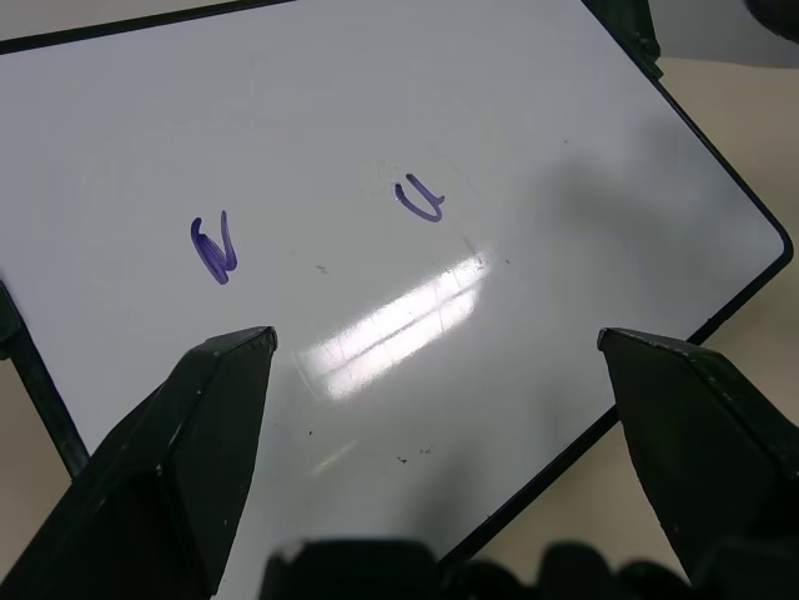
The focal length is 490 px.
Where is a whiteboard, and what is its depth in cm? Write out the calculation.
Position in the image: (440, 365)
Endpoints: (161, 28), (544, 465)
Apparent size = √((544 - 161)² + (465 - 28)²) = 581 px
True size ≈ 19.6 cm
Depth = focal length × true size / apparent size = 490 × 19.6 / 581 = 16.5 cm
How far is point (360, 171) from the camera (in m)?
0.173
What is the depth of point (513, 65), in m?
0.219
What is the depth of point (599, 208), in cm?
20.0
